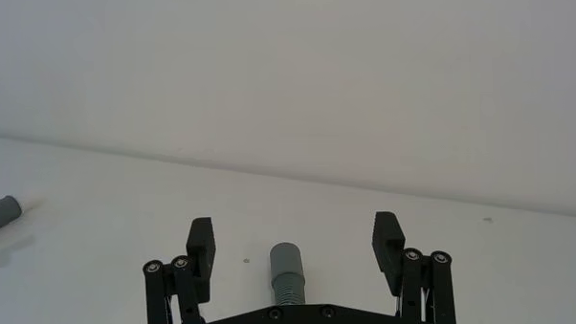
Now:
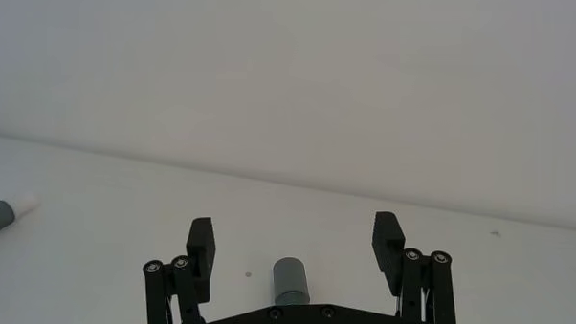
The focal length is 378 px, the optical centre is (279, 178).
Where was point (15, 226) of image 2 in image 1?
[23, 220]
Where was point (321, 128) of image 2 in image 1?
[317, 121]
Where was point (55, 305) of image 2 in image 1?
[60, 292]
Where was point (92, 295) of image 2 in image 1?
[95, 283]
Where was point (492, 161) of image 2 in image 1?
[487, 149]
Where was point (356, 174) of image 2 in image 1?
[353, 166]
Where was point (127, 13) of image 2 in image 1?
[128, 14]
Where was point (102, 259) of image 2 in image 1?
[105, 250]
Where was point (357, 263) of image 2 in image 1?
[354, 251]
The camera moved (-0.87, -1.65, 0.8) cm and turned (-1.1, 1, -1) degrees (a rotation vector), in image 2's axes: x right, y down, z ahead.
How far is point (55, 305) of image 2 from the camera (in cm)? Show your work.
Match in image 1: (60, 292)
Lens distortion: small
Corrected for the turn = (60, 292) rotated by (1.1, -1, 1) degrees = (50, 281)
Disparity in y = 281 - 305 = -24 px
Pixels from centre = 281 - 178 = 103 px
Depth = (focal length × move down - pixels from centre × move ahead) / disparity = (378 × (-1.65) - 103 × 0.8) / (-24) = (-623.7 - 82.4) / (-24) = -706.1 / (-24) = 29.4 cm
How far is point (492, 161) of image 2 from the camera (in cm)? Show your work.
Match in image 1: (487, 149)
Lens distortion: small
Corrected for the turn = (487, 149) rotated by (1.1, -1, 1) degrees = (479, 146)
Disparity in y = 146 - 161 = -15 px
Pixels from centre = 146 - 178 = -32 px
Depth = (focal length × move down - pixels from centre × move ahead) / disparity = (378 × (-1.65) - (-32) × 0.8) / (-15) = (-623.7 - (-25.6)) / (-15) = -598.1 / (-15) = 39.9 cm
